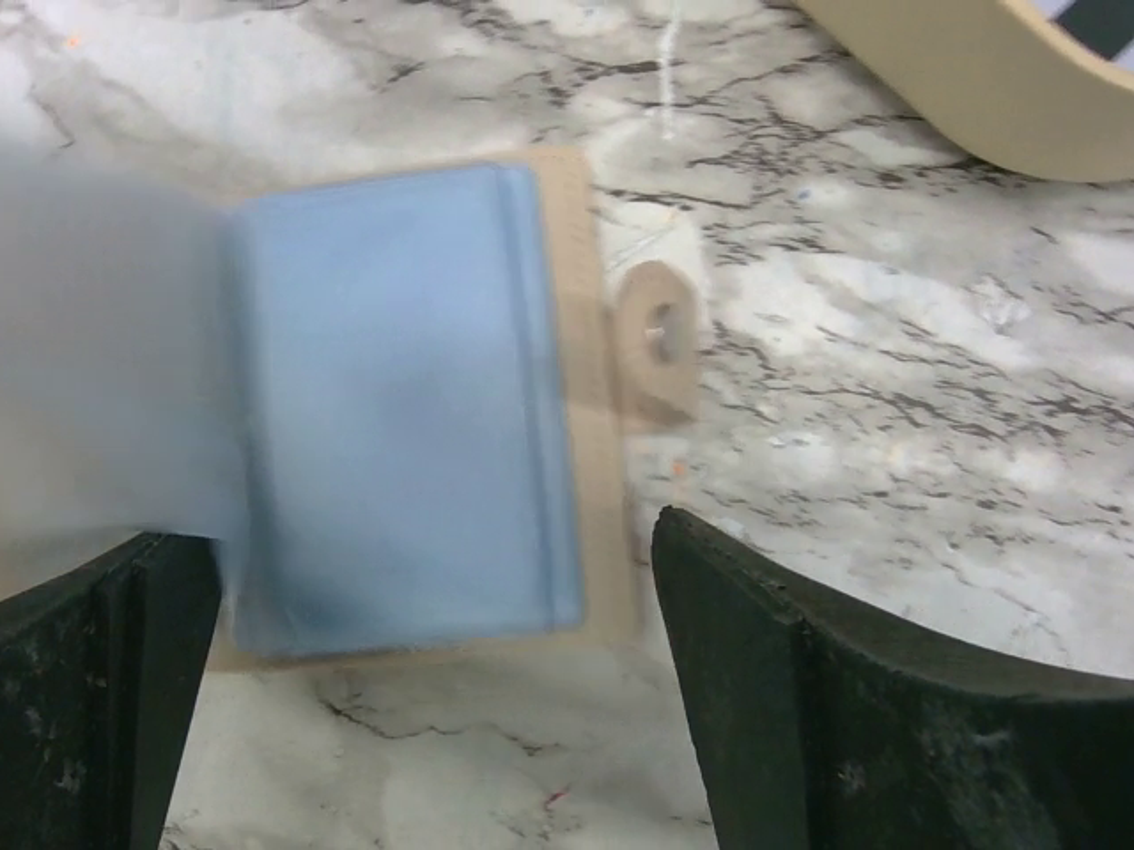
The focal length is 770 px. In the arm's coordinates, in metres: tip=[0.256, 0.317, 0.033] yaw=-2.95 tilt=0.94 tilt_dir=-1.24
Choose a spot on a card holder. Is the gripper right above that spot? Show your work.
Card holder: pixel (397, 392)
Spot straight below the gripper: (441, 524)
Offset right in the image ≈ -0.009 m
Offset up in the image ≈ 0.027 m
Image right, in the arm's axes = (cos(yaw), sin(yaw)) = (cos(-2.95), sin(-2.95)) = (-0.982, -0.190)
Image up, in the arm's axes = (-sin(yaw), cos(yaw)) = (0.190, -0.982)
Move = offset right × image right + offset up × image up = -0.009 × (-0.982, -0.190) + 0.027 × (0.190, -0.982) = (0.014, -0.025) m
Target = tip + move = (0.256, 0.317) + (0.014, -0.025) = (0.270, 0.292) m
Length of the move = √(0.014² + (-0.025)²) = 0.029 m
Lined up (within 0.02 m)? 0.029 ≥ 0.02, so no
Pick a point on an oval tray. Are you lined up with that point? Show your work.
Oval tray: pixel (931, 80)
Spot straight below the gripper: (441, 524)
Offset right in the image ≈ 0.091 m
Offset up in the image ≈ 0.078 m
Image right, in the arm's axes = (cos(yaw), sin(yaw)) = (cos(-2.95), sin(-2.95)) = (-0.982, -0.190)
Image up, in the arm's axes = (-sin(yaw), cos(yaw)) = (0.190, -0.982)
Move = offset right × image right + offset up × image up = 0.091 × (-0.982, -0.190) + 0.078 × (0.190, -0.982) = (-0.075, -0.094) m
Target = tip + move = (0.256, 0.317) + (-0.075, -0.094) = (0.181, 0.223) m
Length of the move = √((-0.075)² + (-0.094)²) = 0.120 m
Lined up (within 0.02 m)? 0.120 ≥ 0.02, so no
